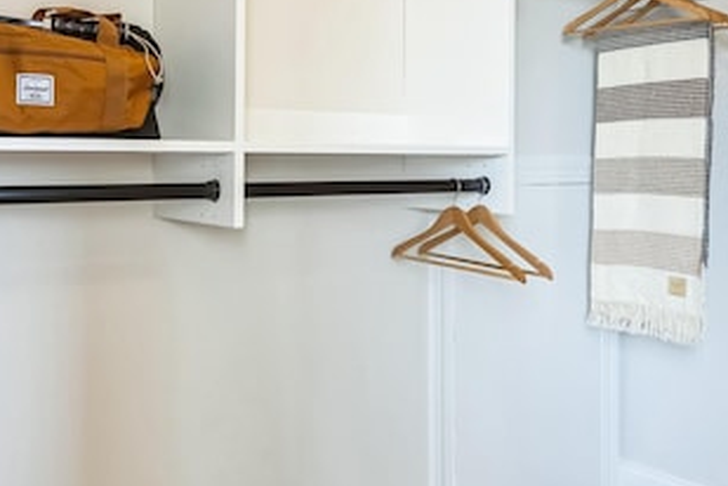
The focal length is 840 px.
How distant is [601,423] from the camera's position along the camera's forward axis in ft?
9.45

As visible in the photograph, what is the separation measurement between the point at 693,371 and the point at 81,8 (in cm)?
212

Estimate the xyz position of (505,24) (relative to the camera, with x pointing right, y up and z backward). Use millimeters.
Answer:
(319, 500, -1937)

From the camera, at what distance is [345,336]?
85.7 inches

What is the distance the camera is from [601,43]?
257 cm

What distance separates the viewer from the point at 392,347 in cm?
228

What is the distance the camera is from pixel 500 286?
251cm

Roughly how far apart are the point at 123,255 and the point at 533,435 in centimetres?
146

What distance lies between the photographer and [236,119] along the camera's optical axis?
1557 mm

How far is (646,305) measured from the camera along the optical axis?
2471 mm

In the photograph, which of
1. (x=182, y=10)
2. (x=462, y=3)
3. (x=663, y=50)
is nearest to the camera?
(x=182, y=10)

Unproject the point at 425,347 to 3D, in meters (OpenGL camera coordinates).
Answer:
(0.16, -0.28, -2.36)

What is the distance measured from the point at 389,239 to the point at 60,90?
1091 mm

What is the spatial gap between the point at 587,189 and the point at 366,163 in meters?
0.88

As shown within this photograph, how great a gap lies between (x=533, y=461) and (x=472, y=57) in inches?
50.6

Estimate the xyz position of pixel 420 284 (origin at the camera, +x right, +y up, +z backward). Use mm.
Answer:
(146, -107, -2333)

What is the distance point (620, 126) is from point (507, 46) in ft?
2.35

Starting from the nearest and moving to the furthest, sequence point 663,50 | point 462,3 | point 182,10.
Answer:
point 182,10 → point 462,3 → point 663,50

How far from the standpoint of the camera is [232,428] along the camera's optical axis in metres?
1.97

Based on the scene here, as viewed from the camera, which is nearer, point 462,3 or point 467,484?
point 462,3

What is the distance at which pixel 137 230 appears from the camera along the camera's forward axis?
1.77m

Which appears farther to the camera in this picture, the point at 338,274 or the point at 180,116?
the point at 338,274

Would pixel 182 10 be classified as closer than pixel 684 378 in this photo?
Yes
